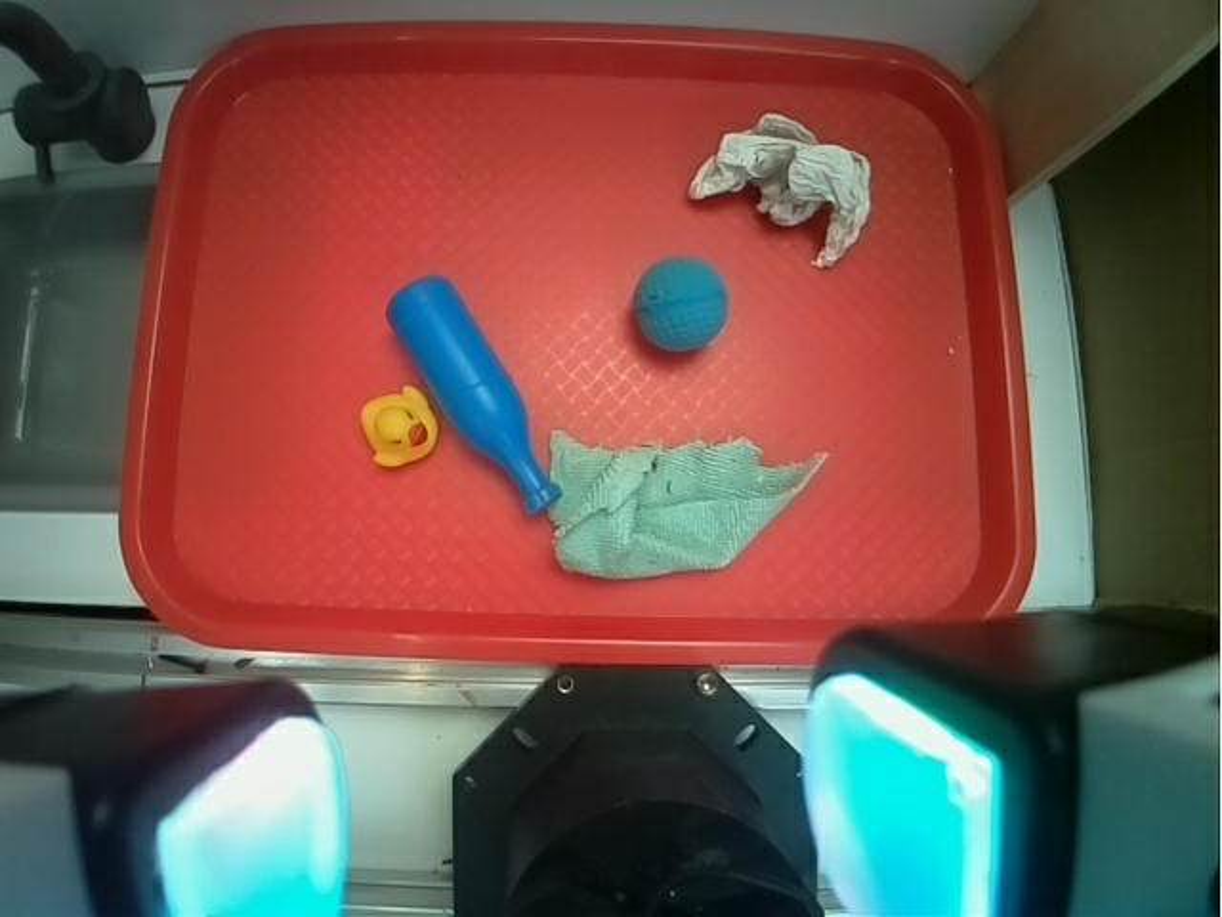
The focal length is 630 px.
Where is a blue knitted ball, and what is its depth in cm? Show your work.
Pixel: (680, 304)
Opposite edges: (634, 305), (728, 305)
Apparent size = 728 - 634 = 94 px
True size: about 4.0 cm
Distance = focal length * true size / apparent size = 630 * 4.0 / 94 = 26.8 cm
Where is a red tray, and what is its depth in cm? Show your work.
Pixel: (342, 174)
Opposite edges: (137, 341), (1019, 347)
Apparent size = sqrt((1019 - 137)^2 + (347 - 341)^2) = 882 px
True size: about 41.2 cm
Distance = focal length * true size / apparent size = 630 * 41.2 / 882 = 29.4 cm
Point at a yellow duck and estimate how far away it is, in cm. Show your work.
Pixel: (400, 423)
Opposite edges: (389, 394), (412, 463)
Apparent size = sqrt((412 - 389)^2 + (463 - 394)^2) = 73 px
True size: about 3.3 cm
Distance = focal length * true size / apparent size = 630 * 3.3 / 73 = 28.5 cm
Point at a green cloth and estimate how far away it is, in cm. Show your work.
Pixel: (669, 505)
Opposite edges: (557, 503), (778, 515)
Apparent size = sqrt((778 - 557)^2 + (515 - 503)^2) = 221 px
True size: about 10.0 cm
Distance = focal length * true size / apparent size = 630 * 10.0 / 221 = 28.5 cm
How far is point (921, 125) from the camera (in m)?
0.311
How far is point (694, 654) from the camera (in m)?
0.264
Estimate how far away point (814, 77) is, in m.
0.308
